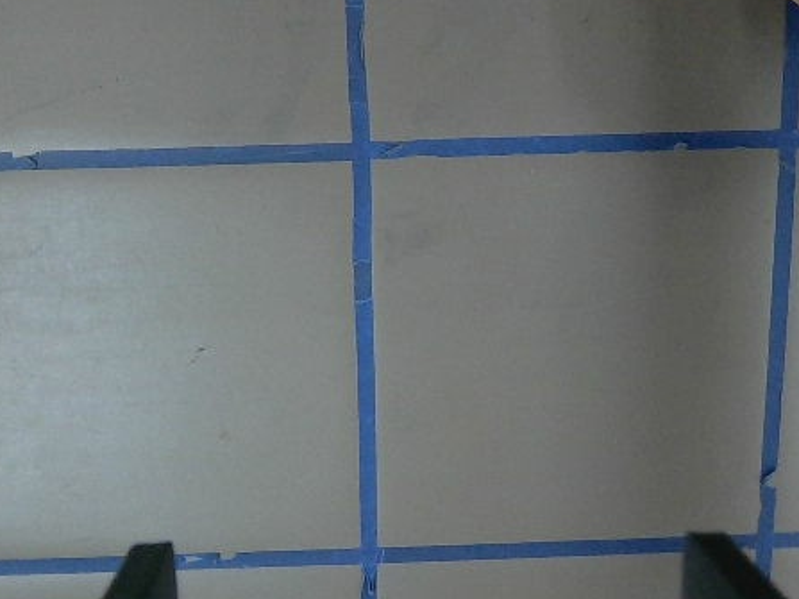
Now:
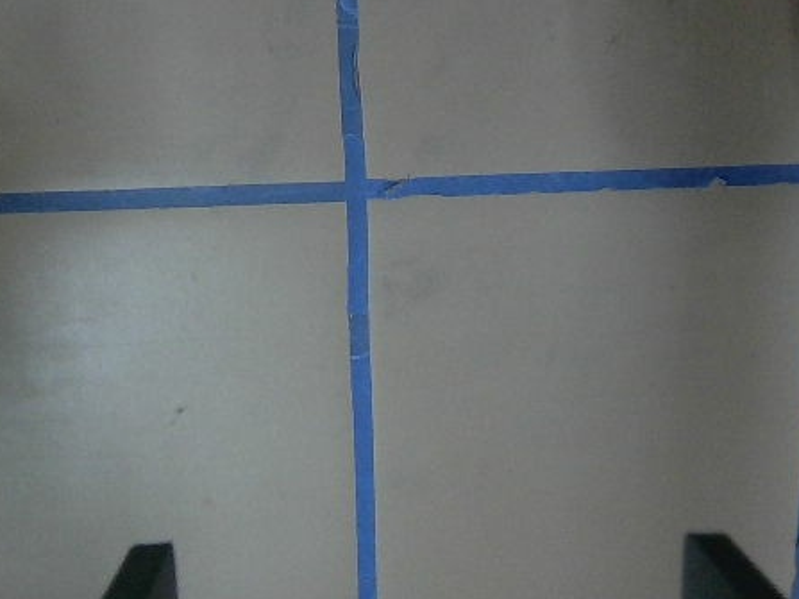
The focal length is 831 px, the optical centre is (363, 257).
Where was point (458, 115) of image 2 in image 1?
[451, 84]
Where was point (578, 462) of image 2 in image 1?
[559, 401]
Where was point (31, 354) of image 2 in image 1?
[69, 297]
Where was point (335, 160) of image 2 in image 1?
[342, 123]
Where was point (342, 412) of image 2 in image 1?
[347, 352]
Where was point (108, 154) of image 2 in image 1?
[143, 117]
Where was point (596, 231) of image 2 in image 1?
[573, 189]
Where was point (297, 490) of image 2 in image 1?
[306, 425]
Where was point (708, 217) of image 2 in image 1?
[673, 177]
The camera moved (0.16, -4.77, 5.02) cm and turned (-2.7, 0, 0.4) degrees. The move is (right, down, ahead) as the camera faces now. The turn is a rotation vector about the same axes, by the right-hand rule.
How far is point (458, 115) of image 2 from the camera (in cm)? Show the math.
In image 1: (451, 84)
Lens distortion: small
With the camera's turn undone = (451, 84) rotated by (2.7, 0, -0.4) degrees = (451, 42)
Shift in y = 42 - 115 = -73 px
Pixels from centre = 42 - 257 = -215 px
Depth = (focal length · move down - pixels from centre · move ahead) / shift = (831 · (-4.77) - (-215) · 5.02) / (-73) = (-3963.87 - (-1079.3)) / (-73) = -2884.57 / (-73) = 39.5 cm
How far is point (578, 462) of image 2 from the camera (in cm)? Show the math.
In image 1: (559, 401)
Lens distortion: small
With the camera's turn undone = (559, 401) rotated by (2.7, 0, -0.4) degrees = (558, 360)
Shift in y = 360 - 462 = -102 px
Pixels from centre = 360 - 257 = 103 px
Depth = (focal length · move down - pixels from centre · move ahead) / shift = (831 · (-4.77) - 103 · 5.02) / (-102) = (-3963.87 - 517.06) / (-102) = -4480.93 / (-102) = 43.9 cm
